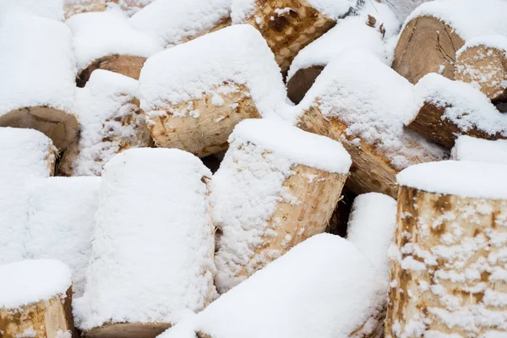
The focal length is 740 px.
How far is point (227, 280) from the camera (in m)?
1.422
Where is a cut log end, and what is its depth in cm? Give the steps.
Location: (426, 49)
Opposite edges: (395, 69), (454, 31)
Span in the image = √((454 - 395)² + (69 - 31)²) = 70 px
True span ≈ 16.4 cm
Depth = focal length × true span / span in the image = 740 × 16.4 / 70 = 173.4 cm
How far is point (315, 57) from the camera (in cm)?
175.5
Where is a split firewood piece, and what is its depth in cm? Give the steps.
Location: (272, 195)
Opposite edges: (216, 286), (309, 133)
Span in the image = √((309 - 216)² + (286 - 133)²) = 179 px
True span ≈ 34.3 cm
Depth = focal length × true span / span in the image = 740 × 34.3 / 179 = 141.8 cm
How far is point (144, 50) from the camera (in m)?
1.825
